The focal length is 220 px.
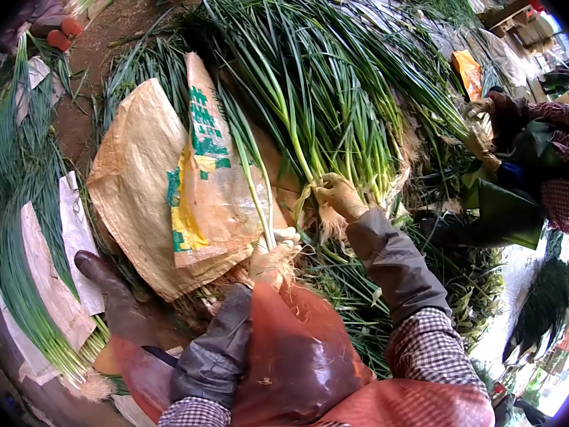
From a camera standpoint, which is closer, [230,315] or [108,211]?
[230,315]

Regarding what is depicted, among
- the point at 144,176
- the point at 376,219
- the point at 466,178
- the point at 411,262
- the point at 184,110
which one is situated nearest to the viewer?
the point at 411,262

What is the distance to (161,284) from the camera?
46.9cm

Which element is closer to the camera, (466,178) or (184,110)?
(184,110)

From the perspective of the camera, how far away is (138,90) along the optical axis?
1.333 feet

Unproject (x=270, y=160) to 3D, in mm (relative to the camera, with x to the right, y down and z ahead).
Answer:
(-33, -130, 521)

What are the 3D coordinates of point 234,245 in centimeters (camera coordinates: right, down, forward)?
(-10.7, 6.8, 45.8)

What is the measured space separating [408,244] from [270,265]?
25.8cm

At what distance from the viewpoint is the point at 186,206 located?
1.337 ft

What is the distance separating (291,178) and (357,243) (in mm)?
220

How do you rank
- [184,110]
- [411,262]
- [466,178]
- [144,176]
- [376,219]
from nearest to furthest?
[411,262]
[376,219]
[144,176]
[184,110]
[466,178]

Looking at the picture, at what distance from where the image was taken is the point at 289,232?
1.352 feet

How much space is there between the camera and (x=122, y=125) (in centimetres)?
38.5

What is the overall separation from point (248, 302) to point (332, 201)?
26.5cm

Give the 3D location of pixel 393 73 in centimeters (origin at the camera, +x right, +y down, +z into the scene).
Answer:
(39.9, -51.1, 60.7)

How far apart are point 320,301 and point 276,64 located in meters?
0.523

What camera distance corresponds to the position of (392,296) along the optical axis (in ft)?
1.064

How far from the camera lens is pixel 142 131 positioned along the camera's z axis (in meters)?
0.418

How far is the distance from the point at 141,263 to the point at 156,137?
0.315m

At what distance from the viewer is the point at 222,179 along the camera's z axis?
45.0 centimetres

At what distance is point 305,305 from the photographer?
0.373 meters

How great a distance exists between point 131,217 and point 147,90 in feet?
1.081

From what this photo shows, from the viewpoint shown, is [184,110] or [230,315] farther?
[184,110]
